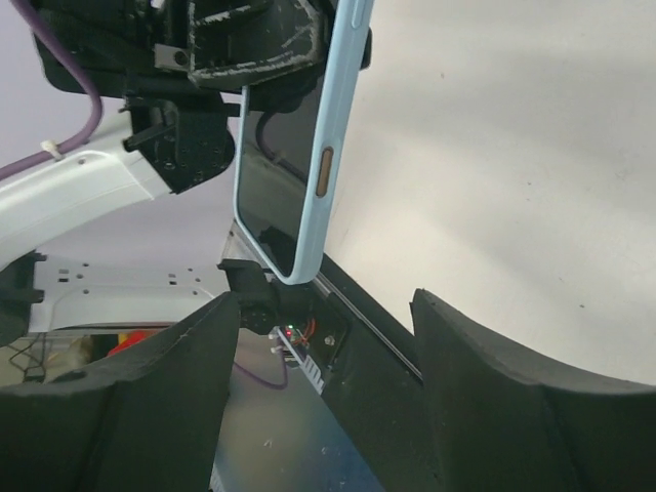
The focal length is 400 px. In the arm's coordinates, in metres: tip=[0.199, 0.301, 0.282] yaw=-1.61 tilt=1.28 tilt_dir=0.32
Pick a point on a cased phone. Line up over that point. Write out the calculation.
Cased phone: pixel (297, 154)
Going straight down, the gripper lands at: (589, 320)
Offset right in the picture ≈ -0.002 m
Offset up in the picture ≈ 0.056 m
Picture right, in the arm's axes = (cos(yaw), sin(yaw)) = (cos(-1.61), sin(-1.61)) = (-0.039, -0.999)
Picture up, in the arm's axes = (-sin(yaw), cos(yaw)) = (0.999, -0.039)
Move = offset right × picture right + offset up × picture up = -0.002 × (-0.039, -0.999) + 0.056 × (0.999, -0.039) = (0.056, 0.000) m
Target = tip + move = (0.199, 0.301) + (0.056, 0.000) = (0.255, 0.301) m
Length of the move = √(0.056² + 0.000²) = 0.056 m
Lined up before moving (within 0.02 m)? 0.056 ≥ 0.02, so no
